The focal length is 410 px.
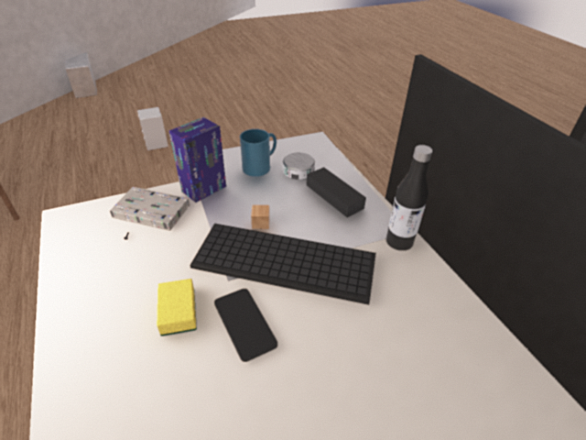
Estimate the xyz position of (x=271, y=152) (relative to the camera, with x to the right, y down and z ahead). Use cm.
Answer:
(-5.8, -18.1, 110.1)

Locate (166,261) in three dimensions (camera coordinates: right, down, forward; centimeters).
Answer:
(-25.9, 8.5, 83.6)

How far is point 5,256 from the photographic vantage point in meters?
1.99

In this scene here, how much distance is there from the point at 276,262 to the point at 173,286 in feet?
0.67

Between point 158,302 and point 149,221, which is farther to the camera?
point 149,221

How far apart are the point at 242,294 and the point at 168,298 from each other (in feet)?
0.44

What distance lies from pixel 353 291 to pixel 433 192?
1.778 feet

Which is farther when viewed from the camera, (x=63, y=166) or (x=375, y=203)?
(x=63, y=166)

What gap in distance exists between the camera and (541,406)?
2.052 ft

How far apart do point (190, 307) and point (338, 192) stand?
43.9cm

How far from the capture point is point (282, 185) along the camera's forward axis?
1037 millimetres

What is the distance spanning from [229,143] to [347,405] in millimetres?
2395

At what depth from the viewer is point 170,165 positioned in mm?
2600

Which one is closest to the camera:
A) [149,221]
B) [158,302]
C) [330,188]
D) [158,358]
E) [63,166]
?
[158,358]

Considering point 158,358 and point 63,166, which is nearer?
point 158,358

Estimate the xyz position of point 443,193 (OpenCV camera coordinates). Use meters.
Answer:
(0.418, -0.072, 1.132)

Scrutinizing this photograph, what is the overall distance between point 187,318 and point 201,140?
39.9 cm

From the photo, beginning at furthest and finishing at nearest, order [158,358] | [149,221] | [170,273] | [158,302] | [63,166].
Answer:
[63,166] → [149,221] → [170,273] → [158,302] → [158,358]

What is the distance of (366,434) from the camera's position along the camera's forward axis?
0.59m

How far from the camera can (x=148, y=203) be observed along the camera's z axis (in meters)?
0.94

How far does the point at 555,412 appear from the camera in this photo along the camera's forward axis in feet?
2.03

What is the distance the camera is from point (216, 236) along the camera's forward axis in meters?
0.87

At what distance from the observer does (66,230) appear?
900mm
